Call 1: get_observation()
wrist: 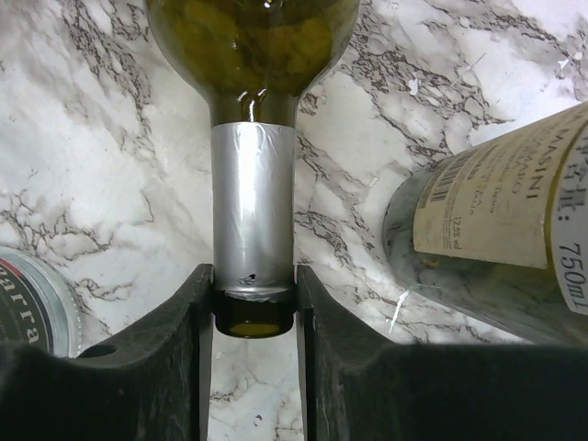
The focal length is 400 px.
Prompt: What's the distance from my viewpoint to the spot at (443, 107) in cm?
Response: approx. 22.3 cm

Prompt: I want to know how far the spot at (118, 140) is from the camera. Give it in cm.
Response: approx. 20.8 cm

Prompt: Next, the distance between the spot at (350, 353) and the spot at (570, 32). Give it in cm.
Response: approx. 25.1 cm

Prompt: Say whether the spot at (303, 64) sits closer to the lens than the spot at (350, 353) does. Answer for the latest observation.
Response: nope

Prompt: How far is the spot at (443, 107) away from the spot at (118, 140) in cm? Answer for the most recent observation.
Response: approx. 17.7 cm

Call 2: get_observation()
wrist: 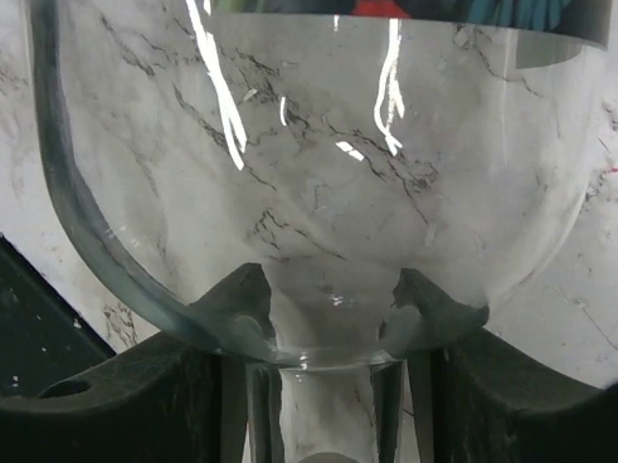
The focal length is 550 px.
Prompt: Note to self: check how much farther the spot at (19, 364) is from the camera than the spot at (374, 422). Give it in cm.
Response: approx. 3.8 cm

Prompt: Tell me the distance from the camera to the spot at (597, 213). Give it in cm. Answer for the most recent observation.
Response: approx. 13.3 cm

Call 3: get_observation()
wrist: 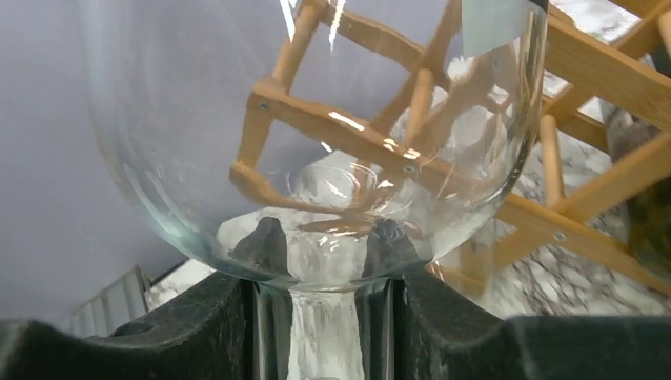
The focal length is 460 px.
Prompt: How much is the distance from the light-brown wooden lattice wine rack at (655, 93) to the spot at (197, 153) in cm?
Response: approx. 21.2 cm

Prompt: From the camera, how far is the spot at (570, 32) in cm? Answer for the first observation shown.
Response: approx. 23.0 cm

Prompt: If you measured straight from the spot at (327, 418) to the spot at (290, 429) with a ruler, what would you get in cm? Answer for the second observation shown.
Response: approx. 1.2 cm

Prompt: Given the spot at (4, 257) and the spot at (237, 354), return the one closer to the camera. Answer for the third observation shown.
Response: the spot at (237, 354)

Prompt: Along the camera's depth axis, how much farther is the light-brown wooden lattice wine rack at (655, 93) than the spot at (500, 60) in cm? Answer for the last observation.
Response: approx. 11.3 cm

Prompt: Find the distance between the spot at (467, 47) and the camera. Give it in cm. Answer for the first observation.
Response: approx. 22.5 cm

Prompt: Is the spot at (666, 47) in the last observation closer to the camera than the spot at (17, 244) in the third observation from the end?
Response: nope

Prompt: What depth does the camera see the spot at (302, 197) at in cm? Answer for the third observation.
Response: approx. 8.6 cm

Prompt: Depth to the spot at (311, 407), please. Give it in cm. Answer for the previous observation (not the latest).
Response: approx. 16.4 cm

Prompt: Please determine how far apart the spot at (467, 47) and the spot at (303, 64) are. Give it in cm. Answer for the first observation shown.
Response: approx. 14.2 cm

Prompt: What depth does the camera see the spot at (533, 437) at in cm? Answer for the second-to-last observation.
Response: approx. 4.7 cm

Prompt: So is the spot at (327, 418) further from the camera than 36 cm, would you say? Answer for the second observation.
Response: nope

